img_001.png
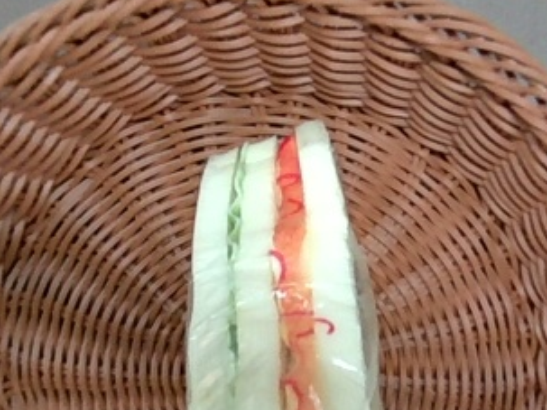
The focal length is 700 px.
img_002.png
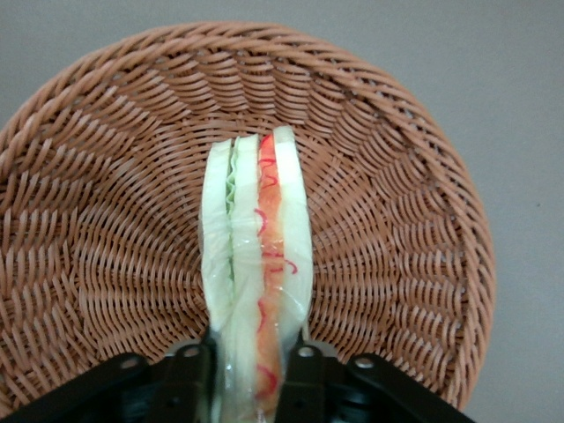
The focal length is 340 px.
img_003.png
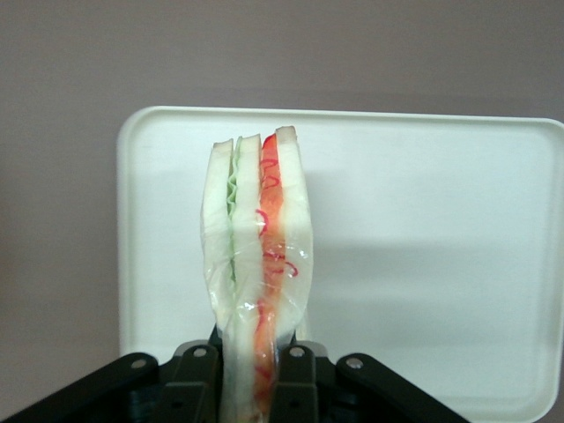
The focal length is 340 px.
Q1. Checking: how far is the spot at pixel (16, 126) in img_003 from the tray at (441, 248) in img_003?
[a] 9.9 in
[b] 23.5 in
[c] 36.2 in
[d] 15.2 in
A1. [d] 15.2 in

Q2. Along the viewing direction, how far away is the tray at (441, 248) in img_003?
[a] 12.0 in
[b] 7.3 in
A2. [a] 12.0 in

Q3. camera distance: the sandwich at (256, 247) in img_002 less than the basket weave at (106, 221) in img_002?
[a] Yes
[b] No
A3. [a] Yes

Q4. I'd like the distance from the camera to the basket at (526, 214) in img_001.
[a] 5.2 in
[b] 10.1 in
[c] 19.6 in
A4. [b] 10.1 in

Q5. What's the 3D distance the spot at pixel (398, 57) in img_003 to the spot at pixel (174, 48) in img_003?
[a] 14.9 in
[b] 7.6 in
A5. [b] 7.6 in

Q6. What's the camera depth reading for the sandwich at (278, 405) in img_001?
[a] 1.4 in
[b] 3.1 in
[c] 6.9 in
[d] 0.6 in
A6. [c] 6.9 in

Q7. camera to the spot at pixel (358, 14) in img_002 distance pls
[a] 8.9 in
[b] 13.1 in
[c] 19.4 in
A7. [a] 8.9 in

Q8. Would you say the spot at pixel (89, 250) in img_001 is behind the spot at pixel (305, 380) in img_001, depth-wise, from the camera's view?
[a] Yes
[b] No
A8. [a] Yes

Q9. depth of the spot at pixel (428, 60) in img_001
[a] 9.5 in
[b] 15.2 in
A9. [a] 9.5 in

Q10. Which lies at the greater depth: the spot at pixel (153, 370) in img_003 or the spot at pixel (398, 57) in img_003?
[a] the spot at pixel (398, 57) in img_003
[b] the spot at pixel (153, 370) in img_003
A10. [a] the spot at pixel (398, 57) in img_003

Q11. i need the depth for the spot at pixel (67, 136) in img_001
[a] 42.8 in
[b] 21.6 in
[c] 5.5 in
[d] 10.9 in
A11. [d] 10.9 in

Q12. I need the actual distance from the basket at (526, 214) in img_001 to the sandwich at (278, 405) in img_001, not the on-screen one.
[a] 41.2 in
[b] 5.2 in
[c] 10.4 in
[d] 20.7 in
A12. [b] 5.2 in

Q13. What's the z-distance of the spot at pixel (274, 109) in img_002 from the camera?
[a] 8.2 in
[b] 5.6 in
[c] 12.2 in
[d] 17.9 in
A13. [a] 8.2 in

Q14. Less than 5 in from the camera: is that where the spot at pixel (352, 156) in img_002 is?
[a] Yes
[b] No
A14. [b] No

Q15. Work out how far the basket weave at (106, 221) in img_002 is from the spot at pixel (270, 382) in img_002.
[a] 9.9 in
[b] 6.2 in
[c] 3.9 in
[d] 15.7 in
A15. [b] 6.2 in

